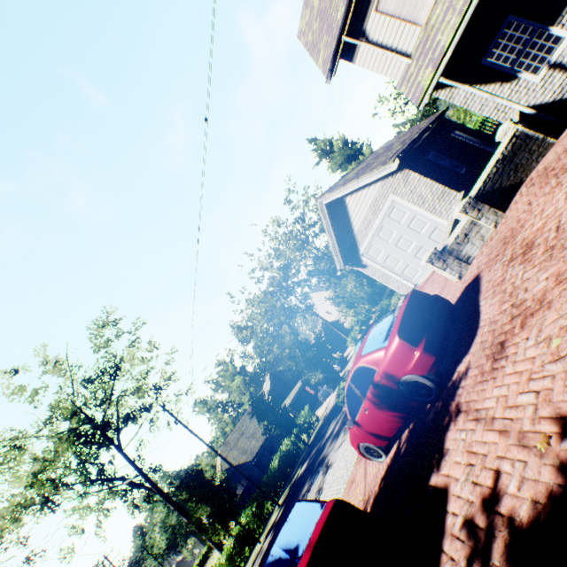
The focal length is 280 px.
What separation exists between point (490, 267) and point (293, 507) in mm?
5546

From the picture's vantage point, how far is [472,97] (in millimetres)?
8594

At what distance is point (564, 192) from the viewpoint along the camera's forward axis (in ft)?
14.5

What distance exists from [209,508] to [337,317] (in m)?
50.9

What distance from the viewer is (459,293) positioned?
21.2 ft

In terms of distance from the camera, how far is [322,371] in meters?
17.0

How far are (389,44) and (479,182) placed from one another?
5.70m

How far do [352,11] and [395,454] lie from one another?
12.5 meters

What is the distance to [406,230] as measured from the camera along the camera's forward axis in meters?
12.1

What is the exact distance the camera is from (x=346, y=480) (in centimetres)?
1130

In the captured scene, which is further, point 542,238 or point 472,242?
point 472,242

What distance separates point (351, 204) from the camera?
12.6 m

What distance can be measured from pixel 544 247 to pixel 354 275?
1810 centimetres

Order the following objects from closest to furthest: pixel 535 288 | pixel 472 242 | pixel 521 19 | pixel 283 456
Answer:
pixel 535 288
pixel 472 242
pixel 521 19
pixel 283 456

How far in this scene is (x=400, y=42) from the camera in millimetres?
8758

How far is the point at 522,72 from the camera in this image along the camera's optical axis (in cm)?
782

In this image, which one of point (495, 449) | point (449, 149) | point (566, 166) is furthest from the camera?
point (449, 149)

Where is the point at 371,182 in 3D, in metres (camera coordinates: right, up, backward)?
(3.62, 4.13, -11.64)

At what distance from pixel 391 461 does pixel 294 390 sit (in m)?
31.9

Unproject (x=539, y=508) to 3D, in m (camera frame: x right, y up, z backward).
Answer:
(1.99, -1.75, -2.20)

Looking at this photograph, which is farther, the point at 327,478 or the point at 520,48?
the point at 327,478

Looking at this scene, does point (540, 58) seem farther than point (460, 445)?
Yes

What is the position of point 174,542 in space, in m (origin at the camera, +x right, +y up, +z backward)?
(-27.87, -66.56, -72.81)
